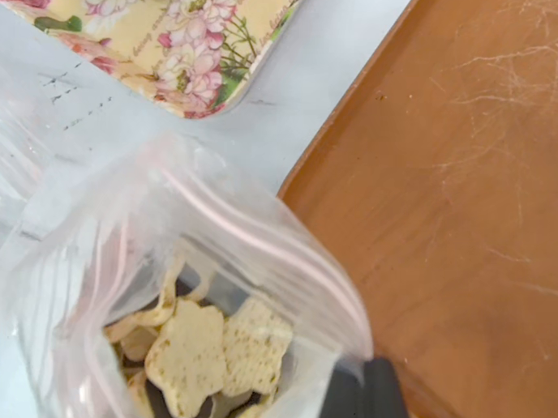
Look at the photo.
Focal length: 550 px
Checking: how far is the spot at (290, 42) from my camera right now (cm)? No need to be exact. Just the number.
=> 25
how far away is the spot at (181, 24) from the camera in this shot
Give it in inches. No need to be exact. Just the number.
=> 11
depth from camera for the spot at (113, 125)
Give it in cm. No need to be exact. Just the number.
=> 27
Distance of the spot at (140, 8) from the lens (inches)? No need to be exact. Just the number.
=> 11
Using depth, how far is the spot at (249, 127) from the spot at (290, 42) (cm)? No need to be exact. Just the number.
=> 4
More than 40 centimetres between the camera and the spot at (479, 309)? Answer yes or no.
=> no
